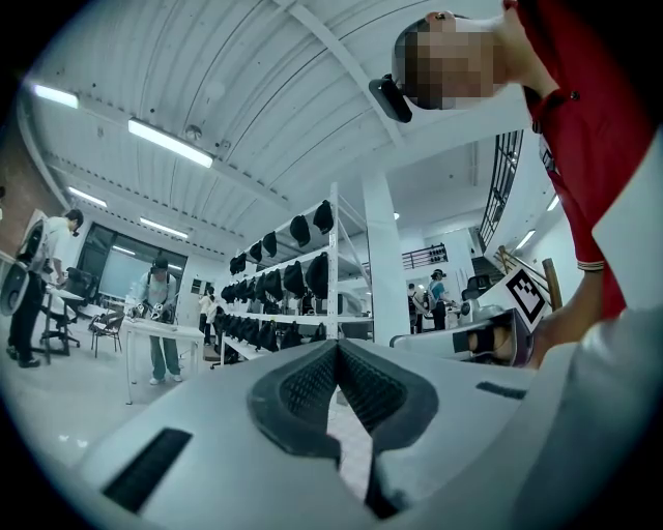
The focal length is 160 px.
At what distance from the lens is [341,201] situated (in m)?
1.224

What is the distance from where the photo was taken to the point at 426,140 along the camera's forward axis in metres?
1.355

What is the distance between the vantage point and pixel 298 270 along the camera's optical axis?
1040 millimetres

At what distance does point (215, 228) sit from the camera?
10.534 ft

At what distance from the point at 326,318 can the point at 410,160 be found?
1953mm

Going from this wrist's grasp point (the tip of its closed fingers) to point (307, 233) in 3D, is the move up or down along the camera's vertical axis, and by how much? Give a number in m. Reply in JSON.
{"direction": "up", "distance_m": 0.289}

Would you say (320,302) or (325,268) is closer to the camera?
(325,268)

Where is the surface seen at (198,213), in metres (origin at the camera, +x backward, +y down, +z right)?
(-2.700, -1.089, -2.918)

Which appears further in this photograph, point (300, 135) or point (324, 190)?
point (324, 190)

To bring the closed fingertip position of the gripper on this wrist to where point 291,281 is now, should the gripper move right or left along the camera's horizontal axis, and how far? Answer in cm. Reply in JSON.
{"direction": "left", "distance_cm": 27.6}

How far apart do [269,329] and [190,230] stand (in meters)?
4.062

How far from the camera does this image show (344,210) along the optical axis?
4.177 ft

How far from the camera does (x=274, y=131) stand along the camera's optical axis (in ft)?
4.742

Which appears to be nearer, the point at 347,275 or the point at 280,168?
the point at 347,275

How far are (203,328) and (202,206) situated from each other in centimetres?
291.6

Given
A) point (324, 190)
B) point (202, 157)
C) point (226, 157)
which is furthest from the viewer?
point (324, 190)

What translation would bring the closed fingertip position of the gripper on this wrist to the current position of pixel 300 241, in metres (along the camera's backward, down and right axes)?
(-1.078, -0.224, -0.255)

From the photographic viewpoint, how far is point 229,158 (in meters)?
1.687

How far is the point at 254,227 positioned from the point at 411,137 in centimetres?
340.5

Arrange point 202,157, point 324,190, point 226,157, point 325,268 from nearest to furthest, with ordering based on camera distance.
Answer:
point 325,268 < point 202,157 < point 226,157 < point 324,190

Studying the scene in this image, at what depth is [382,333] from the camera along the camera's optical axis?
3.567ft

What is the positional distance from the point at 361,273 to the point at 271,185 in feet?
6.504

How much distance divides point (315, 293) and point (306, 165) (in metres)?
1.868

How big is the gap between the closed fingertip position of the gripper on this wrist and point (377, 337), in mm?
1145

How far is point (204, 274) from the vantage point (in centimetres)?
392.2

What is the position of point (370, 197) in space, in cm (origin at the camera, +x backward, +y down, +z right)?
(-152.1, -68.9, 38.6)

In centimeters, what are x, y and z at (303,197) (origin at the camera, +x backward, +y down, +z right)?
(-253.0, -114.0, -50.9)
